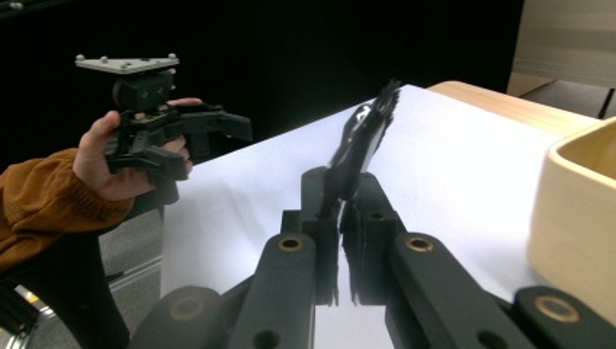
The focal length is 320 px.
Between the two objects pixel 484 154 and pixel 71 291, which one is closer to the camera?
pixel 484 154

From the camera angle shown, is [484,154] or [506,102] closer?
[484,154]

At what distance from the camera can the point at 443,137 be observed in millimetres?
442

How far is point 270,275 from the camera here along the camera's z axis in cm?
6.2

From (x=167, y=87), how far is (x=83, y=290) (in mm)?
319

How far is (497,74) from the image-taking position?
3.902 ft

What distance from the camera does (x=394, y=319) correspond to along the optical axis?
7.7 cm

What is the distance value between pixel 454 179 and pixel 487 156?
0.199 feet

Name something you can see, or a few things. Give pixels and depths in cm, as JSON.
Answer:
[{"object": "utensil", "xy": [363, 134], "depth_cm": 7.9}, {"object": "cup", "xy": [580, 211], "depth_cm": 18.7}]

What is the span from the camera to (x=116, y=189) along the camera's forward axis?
1.120ft

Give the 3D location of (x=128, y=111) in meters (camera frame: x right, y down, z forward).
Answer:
(-0.182, -0.064, 0.320)

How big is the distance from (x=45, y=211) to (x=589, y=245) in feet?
1.51

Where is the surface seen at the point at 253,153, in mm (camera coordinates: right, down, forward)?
(-91, -36, 542)

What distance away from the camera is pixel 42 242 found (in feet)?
1.12

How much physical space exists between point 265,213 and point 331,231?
323 millimetres

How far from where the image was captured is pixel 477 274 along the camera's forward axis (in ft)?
0.86

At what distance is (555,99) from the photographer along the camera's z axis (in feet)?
5.48

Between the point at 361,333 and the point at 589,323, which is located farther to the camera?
the point at 361,333
